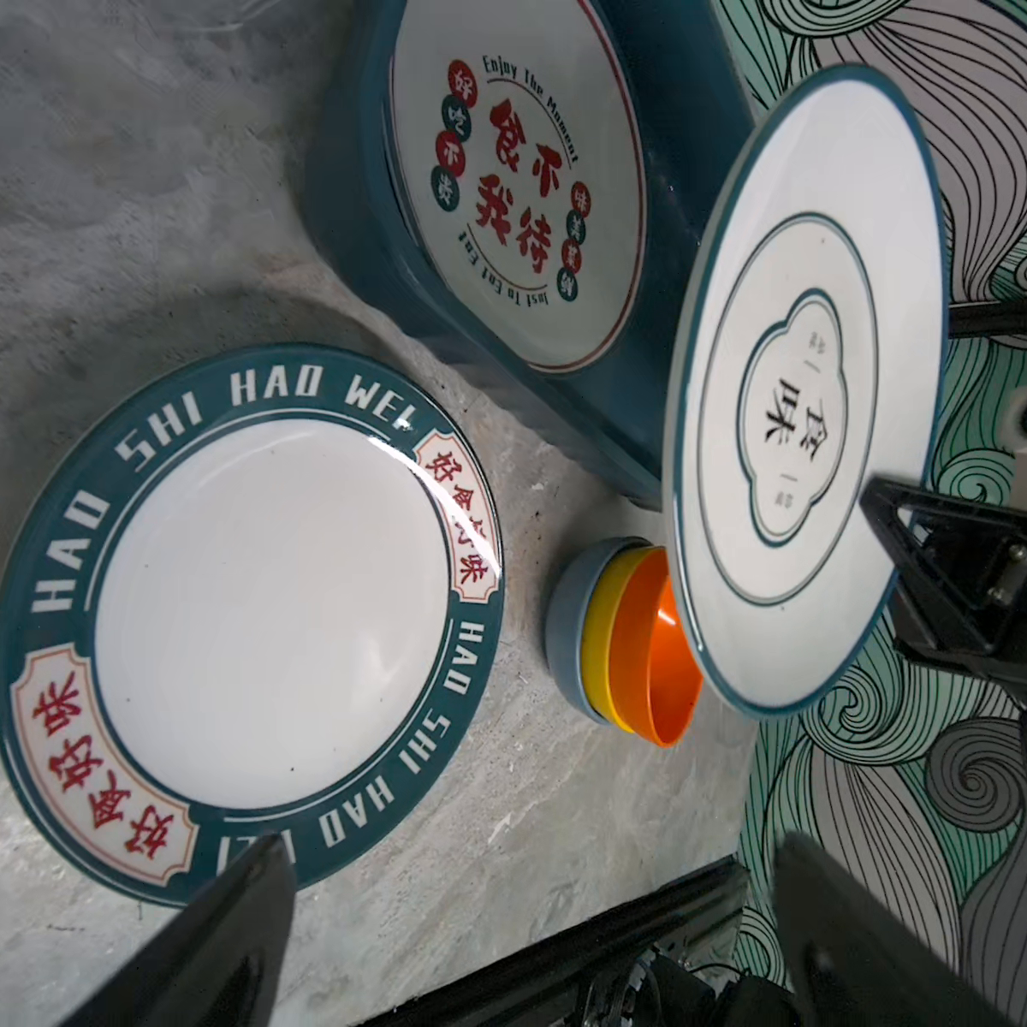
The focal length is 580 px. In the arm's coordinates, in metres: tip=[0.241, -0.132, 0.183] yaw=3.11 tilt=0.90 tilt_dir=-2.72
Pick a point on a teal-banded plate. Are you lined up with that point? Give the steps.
Teal-banded plate: at (256, 613)
Where the gripper would land if lowered vertically: (167, 646)
Offset right in the picture ≈ 0.034 m
Offset up in the picture ≈ 0.004 m
Picture right, in the arm's axes = (cos(yaw), sin(yaw)) = (cos(3.11), sin(3.11)) = (-1.000, 0.032)
Picture up, in the arm's axes = (-sin(yaw), cos(yaw)) = (-0.032, -1.000)
Move = offset right × picture right + offset up × picture up = 0.034 × (-1.000, 0.032) + 0.004 × (-0.032, -1.000) = (-0.034, -0.003) m
New position = tip + move = (0.241, -0.132) + (-0.034, -0.003) = (0.207, -0.135) m
Length of the move = √((-0.034)² + (-0.003)²) = 0.034 m
Lined up (within 0.02 m)? 0.034 ≥ 0.02, so no
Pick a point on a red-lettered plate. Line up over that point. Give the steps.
Red-lettered plate: at (515, 178)
Where the gripper would land if lowered vertically: (167, 646)
Offset right in the picture ≈ 0.170 m
Offset up in the picture ≈ 0.196 m
Picture right, in the arm's axes = (cos(yaw), sin(yaw)) = (cos(3.11), sin(3.11)) = (-1.000, 0.032)
Picture up, in the arm's axes = (-sin(yaw), cos(yaw)) = (-0.032, -1.000)
Move = offset right × picture right + offset up × picture up = 0.170 × (-1.000, 0.032) + 0.196 × (-0.032, -1.000) = (-0.176, -0.191) m
New position = tip + move = (0.241, -0.132) + (-0.176, -0.191) = (0.065, -0.323) m
Length of the move = √((-0.176)² + (-0.191)²) = 0.260 m
Lined up to begin with (within 0.02 m)? 0.260 ≥ 0.02, so no
